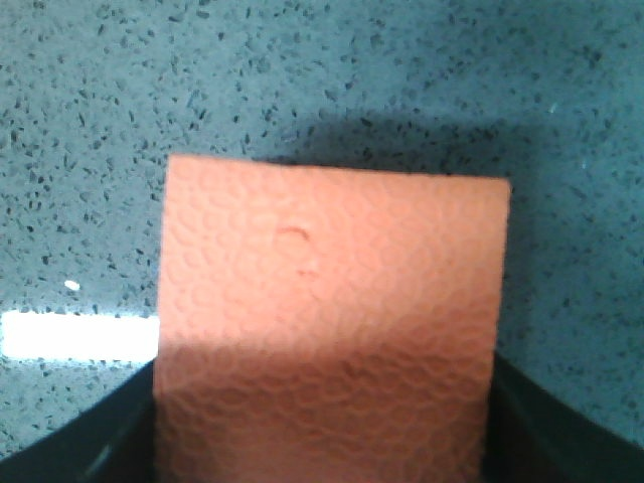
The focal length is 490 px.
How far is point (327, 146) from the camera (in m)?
0.149
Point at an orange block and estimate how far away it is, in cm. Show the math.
Location: (329, 296)
Edge pixels: (160, 317), (494, 343)
Span in the image = √((494 - 160)² + (343 - 317)²) = 335 px
Real span ≈ 5.6 cm
Depth = focal length · real span / span in the image = 490 · 5.6 / 335 = 8.2 cm
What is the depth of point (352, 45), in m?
0.148
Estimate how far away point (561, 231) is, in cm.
14.9
